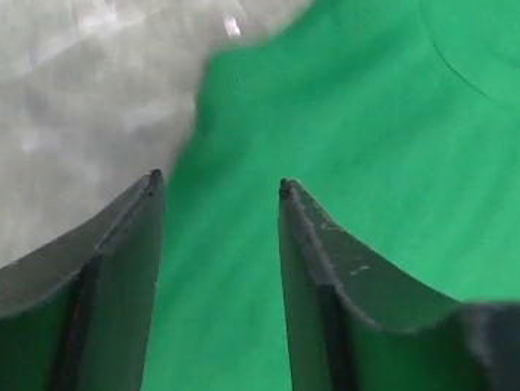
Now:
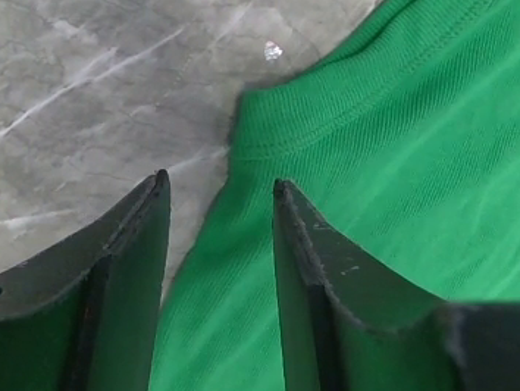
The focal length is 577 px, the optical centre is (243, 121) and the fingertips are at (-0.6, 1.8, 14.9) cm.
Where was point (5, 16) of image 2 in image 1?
out of view
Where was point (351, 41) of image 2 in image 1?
[292, 26]
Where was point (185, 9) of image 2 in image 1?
out of view
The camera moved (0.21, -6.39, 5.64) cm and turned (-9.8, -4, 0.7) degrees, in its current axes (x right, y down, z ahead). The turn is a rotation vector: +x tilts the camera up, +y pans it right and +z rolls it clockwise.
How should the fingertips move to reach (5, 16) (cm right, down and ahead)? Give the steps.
Match in image 1: out of view, so can't triangulate
Depth ≈ 16.3 cm
Right of the camera = (x - centre x) * depth / focal length = (5 - 243) * 16.3 / 577 = -6.7 cm
Down from the camera = (y - centre y) * depth / focal length = (16 - 121) * 16.3 / 577 = -3.0 cm
Offset = (right, down, depth) - fingertips = (-6.7, -3.0, 16.3) - (-0.6, 1.8, 14.9) = (-6.1, -4.8, 1.4) cm
If I closed now, would that point be between the fingertips? no
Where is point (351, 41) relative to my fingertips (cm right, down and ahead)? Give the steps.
Match in image 1: (292, 26)
Lens distortion: small
Corrected for the turn = (292, 26) rotated by (9.8, 4, -0.7) degrees = (334, -82)
Shift in y = -82 - 41 = -123 px
Pixels from centre = -82 - 121 = -203 px
Depth = (focal length * move down - pixels from centre * move ahead) / shift = (577 * (-6.39) - (-203) * 5.64) / (-123) = (-3687.03 - (-1144.92)) / (-123) = -2542.11 / (-123) = 20.7 cm
Right of the camera = (x - centre x) * depth / focal length = (351 - 243) * 20.7 / 577 = 3.9 cm
Down from the camera = (y - centre y) * depth / focal length = (41 - 121) * 20.7 / 577 = -2.9 cm
Offset = (right, down, depth) - fingertips = (3.9, -2.9, 20.7) - (-0.6, 1.8, 14.9) = (4.5, -4.7, 5.8) cm
If I closed now, would that point be between the fingertips? no
